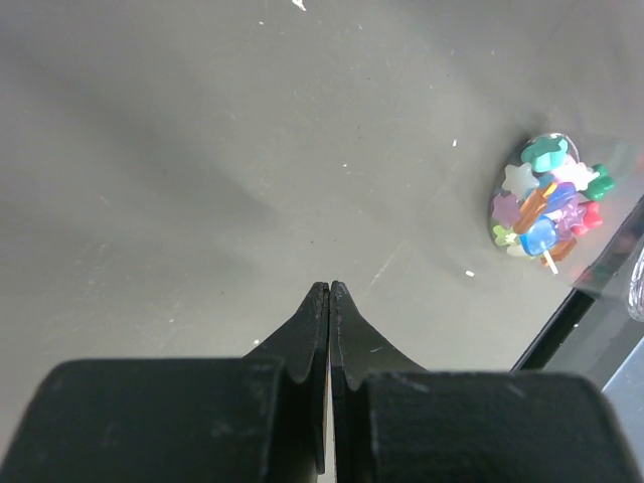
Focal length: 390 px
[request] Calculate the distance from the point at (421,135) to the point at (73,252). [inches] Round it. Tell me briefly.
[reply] I'd say 6 inches.
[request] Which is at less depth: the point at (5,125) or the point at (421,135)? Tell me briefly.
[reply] It looks like the point at (5,125) is nearer.
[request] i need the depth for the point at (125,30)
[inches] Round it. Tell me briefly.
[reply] The depth is 5 inches.
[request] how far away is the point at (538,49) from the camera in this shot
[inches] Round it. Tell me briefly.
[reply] Somewhere near 8 inches.
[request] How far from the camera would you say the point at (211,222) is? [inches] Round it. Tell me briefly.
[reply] Depth: 7 inches.
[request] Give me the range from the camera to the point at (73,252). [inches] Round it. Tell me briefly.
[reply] 6 inches from the camera.
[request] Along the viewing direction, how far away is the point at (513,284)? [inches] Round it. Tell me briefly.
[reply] Around 11 inches.
